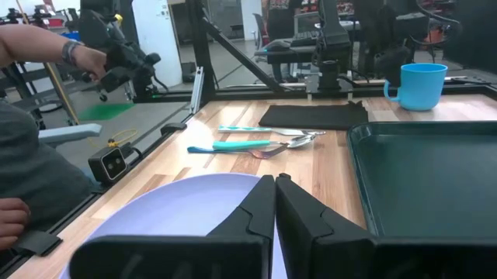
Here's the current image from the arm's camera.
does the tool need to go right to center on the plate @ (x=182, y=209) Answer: nope
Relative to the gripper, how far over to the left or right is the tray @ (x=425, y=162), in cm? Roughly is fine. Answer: 26 centimeters right to line up with the tray @ (x=425, y=162).
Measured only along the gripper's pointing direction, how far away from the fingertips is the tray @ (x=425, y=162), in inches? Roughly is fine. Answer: 10 inches from the fingertips.
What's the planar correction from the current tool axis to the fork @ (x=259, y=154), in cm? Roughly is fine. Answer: The alignment correction needed for the fork @ (x=259, y=154) in the gripper frame is 1 centimeter right and 13 centimeters down.
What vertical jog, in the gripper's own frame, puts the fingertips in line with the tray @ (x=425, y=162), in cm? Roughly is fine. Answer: In the tool frame, the vertical correction needed to align with the tray @ (x=425, y=162) is 11 centimeters down.
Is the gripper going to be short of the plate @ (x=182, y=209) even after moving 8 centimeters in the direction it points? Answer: yep
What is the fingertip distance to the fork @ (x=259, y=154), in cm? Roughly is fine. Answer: It measures 35 centimeters.
